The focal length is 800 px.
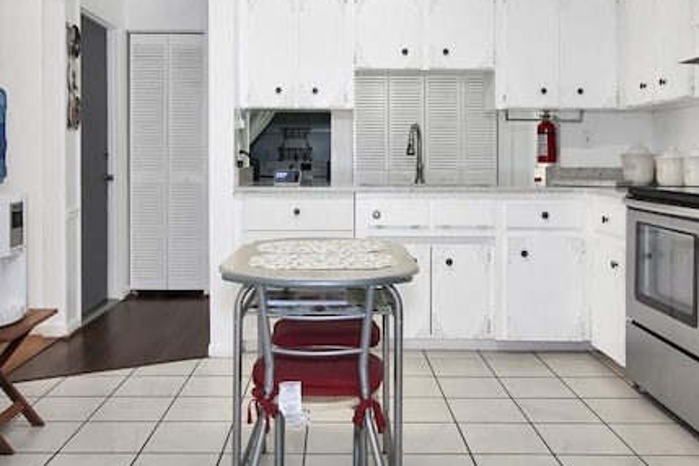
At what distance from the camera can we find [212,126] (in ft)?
14.5

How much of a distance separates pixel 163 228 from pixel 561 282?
340cm

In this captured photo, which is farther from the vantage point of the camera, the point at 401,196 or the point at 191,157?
the point at 191,157

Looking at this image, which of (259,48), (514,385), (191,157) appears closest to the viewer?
(514,385)

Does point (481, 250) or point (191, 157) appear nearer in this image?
point (481, 250)

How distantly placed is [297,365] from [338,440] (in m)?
1.00

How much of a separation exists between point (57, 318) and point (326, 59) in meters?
2.31

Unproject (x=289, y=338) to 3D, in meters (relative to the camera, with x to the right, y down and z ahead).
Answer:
(-0.18, 0.32, 2.42)

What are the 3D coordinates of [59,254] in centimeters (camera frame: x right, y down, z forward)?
(-181, 14, 495)

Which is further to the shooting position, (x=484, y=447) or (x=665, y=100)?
(x=665, y=100)

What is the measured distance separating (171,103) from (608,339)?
396cm

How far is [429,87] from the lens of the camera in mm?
5165

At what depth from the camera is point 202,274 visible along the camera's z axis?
6.53m

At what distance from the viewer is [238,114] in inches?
188

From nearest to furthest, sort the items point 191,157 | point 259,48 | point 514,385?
point 514,385 < point 259,48 < point 191,157

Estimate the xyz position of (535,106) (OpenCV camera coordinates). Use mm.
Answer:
(1104, -750, 4833)

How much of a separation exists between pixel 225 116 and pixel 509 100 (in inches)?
66.6

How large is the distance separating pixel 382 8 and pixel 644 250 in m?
2.15

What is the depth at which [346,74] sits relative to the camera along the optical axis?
15.7ft

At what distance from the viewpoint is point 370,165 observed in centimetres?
520

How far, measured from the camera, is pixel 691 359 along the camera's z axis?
3084 mm

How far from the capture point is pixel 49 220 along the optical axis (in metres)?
4.91

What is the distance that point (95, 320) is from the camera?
553 centimetres
